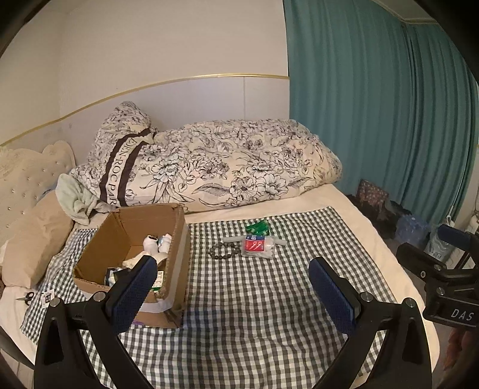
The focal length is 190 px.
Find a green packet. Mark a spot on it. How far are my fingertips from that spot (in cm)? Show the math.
Where the fingertips would meet: pixel (231, 253), depth ≈ 13.1 cm
Green packet: pixel (262, 227), depth ≈ 55.4 cm
Forward = object depth - fingertip depth = 55.4 - 13.1 = 42.3 cm
Right of the fingertips ≈ 9.1 cm
Down from the fingertips ≈ 3.2 cm
Total distance = √(forward² + right² + down²) = √(42.3² + 9.1² + 3.2²) = 43.4 cm
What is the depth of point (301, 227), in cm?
56.4
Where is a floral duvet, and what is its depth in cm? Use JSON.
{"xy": [210, 165], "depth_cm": 68.2}
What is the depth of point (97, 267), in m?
0.349
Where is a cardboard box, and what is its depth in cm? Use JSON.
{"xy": [119, 238], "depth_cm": 47.2}
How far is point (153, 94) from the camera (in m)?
1.086
